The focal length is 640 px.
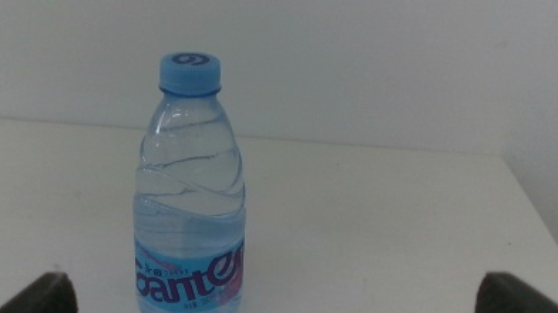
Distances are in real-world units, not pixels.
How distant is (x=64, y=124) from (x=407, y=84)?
1.133 ft

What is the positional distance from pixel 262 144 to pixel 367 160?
10.4cm

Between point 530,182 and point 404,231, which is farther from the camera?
point 530,182

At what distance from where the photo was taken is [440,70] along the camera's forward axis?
2.019 ft

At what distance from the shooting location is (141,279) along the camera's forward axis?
0.366 metres

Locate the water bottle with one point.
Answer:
(190,201)

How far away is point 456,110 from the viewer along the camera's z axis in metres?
0.633

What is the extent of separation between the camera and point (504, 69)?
0.611 meters

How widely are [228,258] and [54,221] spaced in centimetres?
18.6

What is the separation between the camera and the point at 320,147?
0.643 m

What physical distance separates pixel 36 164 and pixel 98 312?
0.220 m

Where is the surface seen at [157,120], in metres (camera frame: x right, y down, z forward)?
(-0.062, -0.019, 0.326)

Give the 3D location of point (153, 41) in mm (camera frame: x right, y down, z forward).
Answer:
(-122, -111, 617)

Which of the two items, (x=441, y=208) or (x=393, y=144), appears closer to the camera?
(x=441, y=208)

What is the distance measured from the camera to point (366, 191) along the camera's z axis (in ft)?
1.860

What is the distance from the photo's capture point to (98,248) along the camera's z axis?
1.491 ft

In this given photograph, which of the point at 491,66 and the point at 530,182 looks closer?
the point at 491,66

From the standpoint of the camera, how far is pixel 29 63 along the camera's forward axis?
2.079 feet
